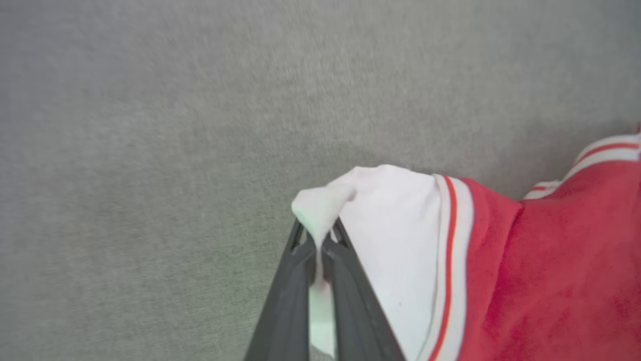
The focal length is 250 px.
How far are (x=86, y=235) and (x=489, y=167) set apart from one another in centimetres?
26.6

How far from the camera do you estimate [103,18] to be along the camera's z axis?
0.520 feet

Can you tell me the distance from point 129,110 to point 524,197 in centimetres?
27.3

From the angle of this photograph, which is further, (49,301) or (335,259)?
(49,301)

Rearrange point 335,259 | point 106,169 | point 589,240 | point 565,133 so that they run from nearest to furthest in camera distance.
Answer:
point 335,259 < point 589,240 < point 106,169 < point 565,133

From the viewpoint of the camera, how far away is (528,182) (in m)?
0.172

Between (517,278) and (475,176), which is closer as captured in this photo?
(517,278)

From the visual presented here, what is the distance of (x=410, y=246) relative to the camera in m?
0.135

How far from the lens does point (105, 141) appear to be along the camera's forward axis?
15.0 centimetres

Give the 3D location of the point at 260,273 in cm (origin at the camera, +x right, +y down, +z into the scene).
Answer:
(-3.7, 6.2, 15.1)

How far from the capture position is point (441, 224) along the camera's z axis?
137 mm

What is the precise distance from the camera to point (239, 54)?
0.533 feet

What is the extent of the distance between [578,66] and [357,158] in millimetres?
201

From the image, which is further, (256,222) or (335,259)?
(256,222)

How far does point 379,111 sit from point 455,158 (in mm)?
62

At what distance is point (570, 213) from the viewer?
129 mm

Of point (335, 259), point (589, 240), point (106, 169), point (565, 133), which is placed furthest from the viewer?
point (565, 133)

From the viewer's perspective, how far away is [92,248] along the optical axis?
144 millimetres

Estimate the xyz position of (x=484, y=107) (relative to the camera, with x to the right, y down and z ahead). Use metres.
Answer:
(0.117, -0.046, 0.173)

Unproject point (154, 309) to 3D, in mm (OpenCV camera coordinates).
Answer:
(-100, 83, 144)

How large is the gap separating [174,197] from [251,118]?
2.70 inches

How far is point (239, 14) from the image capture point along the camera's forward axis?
0.544 ft
